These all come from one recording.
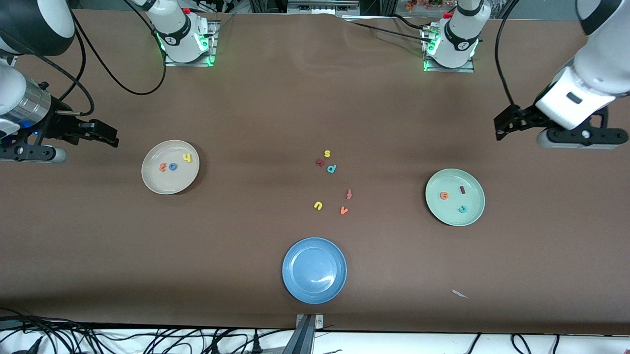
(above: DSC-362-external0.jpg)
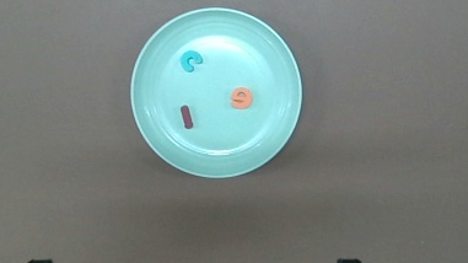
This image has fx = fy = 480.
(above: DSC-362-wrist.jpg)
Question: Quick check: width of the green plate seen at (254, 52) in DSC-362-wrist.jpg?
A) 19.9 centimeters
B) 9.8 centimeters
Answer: A)

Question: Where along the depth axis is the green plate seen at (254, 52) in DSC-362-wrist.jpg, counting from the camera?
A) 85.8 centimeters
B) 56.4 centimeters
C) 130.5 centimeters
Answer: B)

